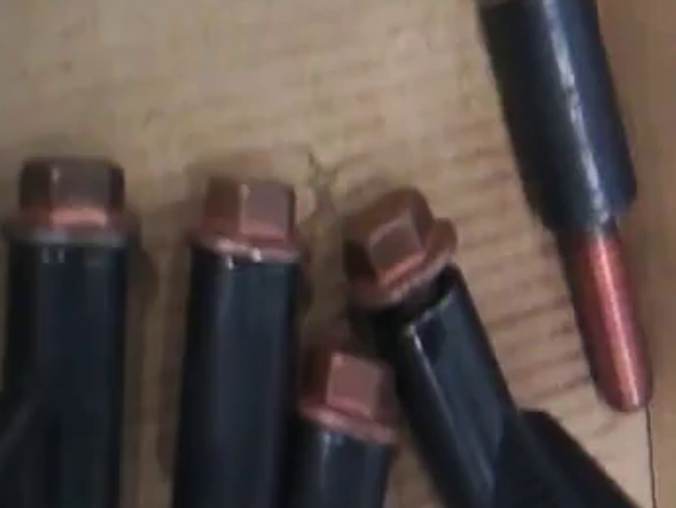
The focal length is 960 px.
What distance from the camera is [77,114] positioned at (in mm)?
132

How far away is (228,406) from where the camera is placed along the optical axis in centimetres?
12.8

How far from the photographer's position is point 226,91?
14.0 cm

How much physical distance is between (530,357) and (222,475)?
6.2 cm

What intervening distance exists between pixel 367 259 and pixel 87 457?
0.047m

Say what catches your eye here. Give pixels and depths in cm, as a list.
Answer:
- cardboard box (220,14): 13.8 cm
- bare copper shank (606,322): 16.6 cm
- smooth black sleeve (67,389): 11.9 cm

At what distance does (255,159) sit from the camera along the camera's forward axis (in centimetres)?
14.3

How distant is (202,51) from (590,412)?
0.304 feet

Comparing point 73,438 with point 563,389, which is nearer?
point 73,438

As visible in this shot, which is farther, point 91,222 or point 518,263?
point 518,263

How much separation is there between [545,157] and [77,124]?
73 millimetres

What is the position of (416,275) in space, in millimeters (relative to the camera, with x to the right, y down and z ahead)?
(11, 3, 139)

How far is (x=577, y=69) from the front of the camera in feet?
0.491

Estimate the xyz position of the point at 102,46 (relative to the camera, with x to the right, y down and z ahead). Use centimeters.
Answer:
(-3.3, -2.9, 13.2)

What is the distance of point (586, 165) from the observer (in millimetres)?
154

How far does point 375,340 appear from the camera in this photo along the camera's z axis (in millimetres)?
145

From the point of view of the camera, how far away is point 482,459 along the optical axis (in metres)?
0.146
